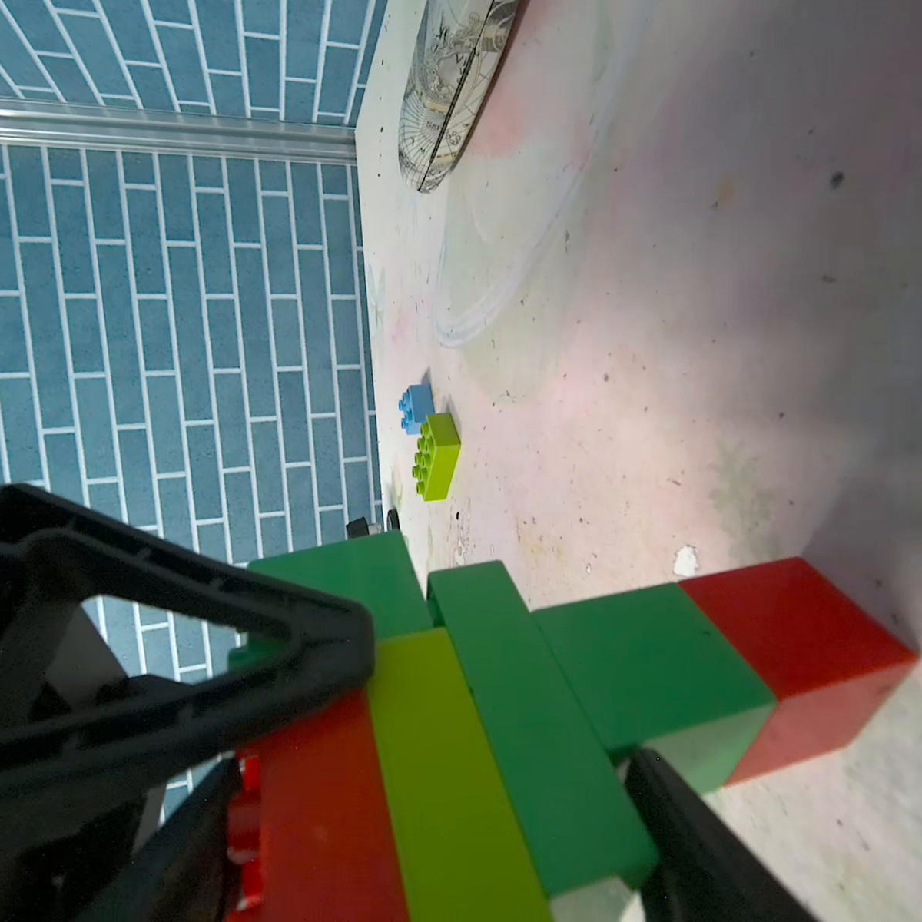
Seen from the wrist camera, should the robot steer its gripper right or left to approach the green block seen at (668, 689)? Right
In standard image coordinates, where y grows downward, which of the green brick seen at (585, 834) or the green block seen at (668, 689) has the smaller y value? The green block
